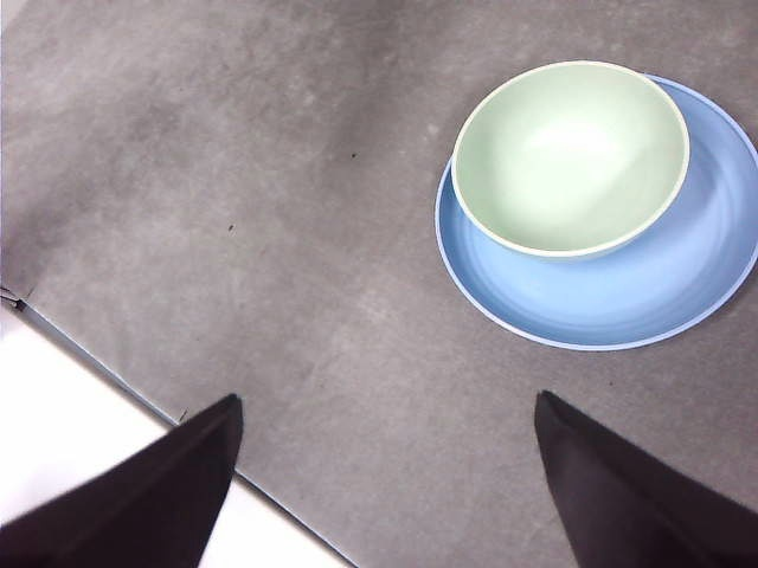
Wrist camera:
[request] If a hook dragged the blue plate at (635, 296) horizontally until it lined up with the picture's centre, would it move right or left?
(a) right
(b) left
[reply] b
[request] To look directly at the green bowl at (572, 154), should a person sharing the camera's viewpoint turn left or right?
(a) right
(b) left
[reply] a
